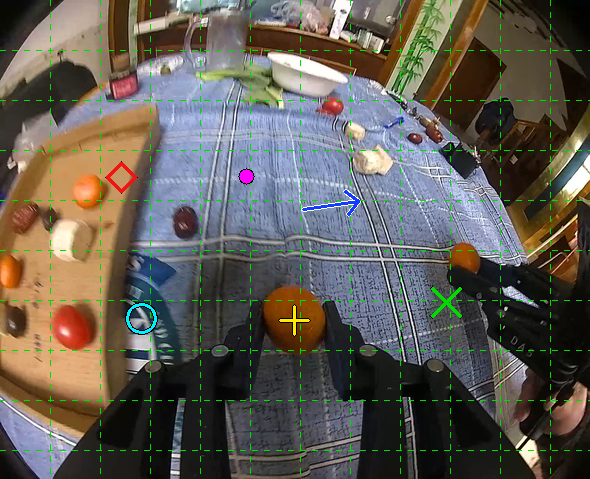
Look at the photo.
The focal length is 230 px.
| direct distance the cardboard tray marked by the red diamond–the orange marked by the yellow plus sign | 21.7 centimeters |
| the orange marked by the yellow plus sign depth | 9.9 centimeters |
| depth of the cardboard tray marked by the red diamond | 17.3 centimeters |
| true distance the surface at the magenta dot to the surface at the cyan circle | 15.2 centimeters |
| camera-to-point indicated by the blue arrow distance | 22.2 centimeters |
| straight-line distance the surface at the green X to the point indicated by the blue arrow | 13.9 centimeters |
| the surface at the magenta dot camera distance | 20.4 centimeters |
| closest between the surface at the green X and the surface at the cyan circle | the surface at the cyan circle |
